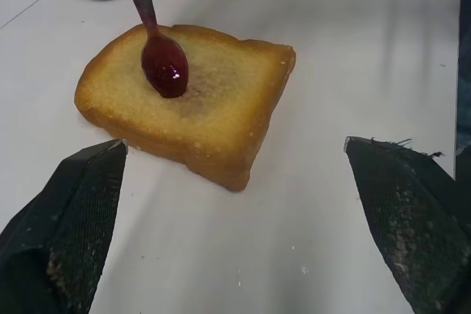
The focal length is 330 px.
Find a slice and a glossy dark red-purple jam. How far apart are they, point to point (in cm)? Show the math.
Slice: at (209, 129), depth ≈ 19.2 cm
Glossy dark red-purple jam: at (163, 58), depth ≈ 20.1 cm
Offset in the image plane ≈ 5.2 cm
Depth offset = 20.1 − 19.2 = 0.9 cm
Straight-line distance = √(offset in the image plane² + depth offset²) = √(5.2² + 0.9²) = 5.3 cm
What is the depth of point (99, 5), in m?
0.323
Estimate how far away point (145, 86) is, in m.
0.221
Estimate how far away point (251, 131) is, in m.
0.191
